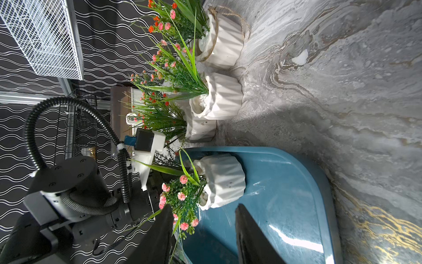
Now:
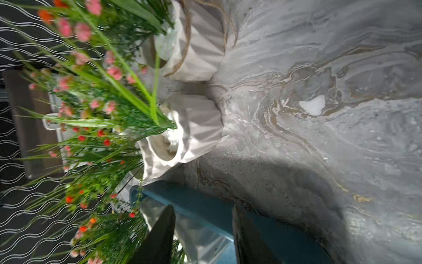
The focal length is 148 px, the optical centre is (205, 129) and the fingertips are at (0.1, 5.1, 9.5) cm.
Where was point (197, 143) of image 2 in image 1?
[222, 98]
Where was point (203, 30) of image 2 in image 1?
[227, 28]
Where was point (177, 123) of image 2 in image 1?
[208, 82]
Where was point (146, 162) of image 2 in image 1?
[188, 124]
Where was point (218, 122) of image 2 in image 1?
[239, 91]
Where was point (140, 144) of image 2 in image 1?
[186, 110]
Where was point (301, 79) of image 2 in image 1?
[291, 44]
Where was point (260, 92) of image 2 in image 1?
[266, 62]
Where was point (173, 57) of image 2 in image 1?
[207, 44]
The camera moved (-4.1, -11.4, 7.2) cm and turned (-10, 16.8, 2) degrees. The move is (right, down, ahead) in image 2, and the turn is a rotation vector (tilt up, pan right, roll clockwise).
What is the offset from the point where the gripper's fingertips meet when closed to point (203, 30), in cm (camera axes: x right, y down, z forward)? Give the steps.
Match in image 1: (227, 28)
Lens distortion: small, but non-square pixels can throw off triangulation
Depth: about 16.1 cm
Right of the camera: about -0.2 cm
Down from the camera: about -10.1 cm
From the fingertips = (right, down, depth) - fingertips = (-0.2, -10.1, 16.1) - (0.1, 5.1, 9.5) = (-0.3, -15.2, 6.6) cm
Would closing now pinch that exact spot? no
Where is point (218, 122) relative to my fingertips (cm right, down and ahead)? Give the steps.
Match in image 1: (239, 91)
Lens distortion: small
Corrected for the turn = (239, 91) rotated by (10, -16.8, -2) degrees = (194, 62)
Disparity in y = 62 - 122 = -60 px
Pixels from centre = 62 - 129 = -67 px
Depth = (focal length * move down - pixels from centre * move ahead) / disparity = (148 * (-11.4) - (-67) * 7.2) / (-60) = (-1687.2 - (-482.4)) / (-60) = -1204.8 / (-60) = 20.1 cm
Right of the camera = (x - centre x) * depth / focal length = (218 - 205) * 20.1 / 148 = 1.8 cm
Down from the camera = (y - centre y) * depth / focal length = (122 - 129) * 20.1 / 148 = -1.0 cm
From the fingertips = (right, down, depth) - fingertips = (1.8, -1.0, 20.1) - (0.1, 5.1, 9.5) = (1.7, -6.1, 10.6) cm
Would closing now pinch that exact spot? no
